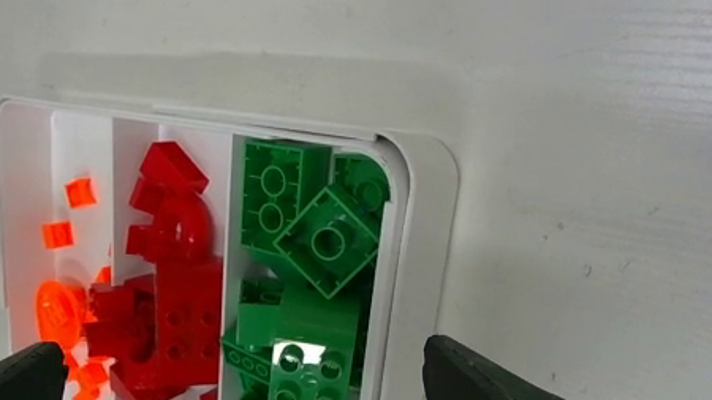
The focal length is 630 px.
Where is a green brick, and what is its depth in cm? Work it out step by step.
Pixel: (329, 242)
Endpoints: (300, 273), (362, 212)
Apparent size = √((362 − 300)² + (273 − 212)²) = 87 px
Real size ≈ 3.4 cm
Distance from the camera = focal length × real size ÷ apparent size = 630 × 3.4 ÷ 87 = 24.6 cm
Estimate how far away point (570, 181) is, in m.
0.227
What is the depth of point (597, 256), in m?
0.226
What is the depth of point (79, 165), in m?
0.389
